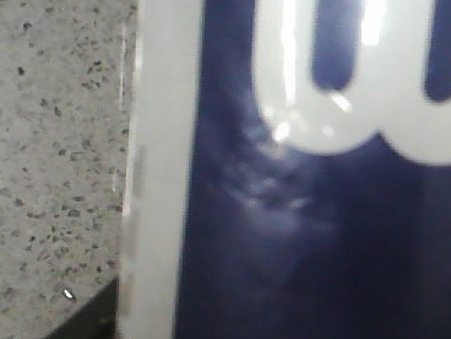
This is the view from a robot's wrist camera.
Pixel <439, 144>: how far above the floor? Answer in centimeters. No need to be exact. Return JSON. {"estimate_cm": 14}
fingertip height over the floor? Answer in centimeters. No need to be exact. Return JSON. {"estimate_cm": 9}
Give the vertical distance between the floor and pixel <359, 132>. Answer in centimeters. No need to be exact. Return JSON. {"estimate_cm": 14}
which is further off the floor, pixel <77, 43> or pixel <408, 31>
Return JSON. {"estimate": "pixel <408, 31>"}
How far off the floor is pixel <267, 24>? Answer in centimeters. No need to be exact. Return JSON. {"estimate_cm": 14}
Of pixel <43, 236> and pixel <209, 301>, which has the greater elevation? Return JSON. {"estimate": "pixel <209, 301>"}
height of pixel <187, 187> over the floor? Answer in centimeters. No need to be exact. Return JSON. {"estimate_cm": 13}
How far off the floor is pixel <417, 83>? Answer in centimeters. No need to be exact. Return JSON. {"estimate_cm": 14}
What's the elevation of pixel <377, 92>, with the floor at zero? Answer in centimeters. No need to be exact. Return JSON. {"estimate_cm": 14}
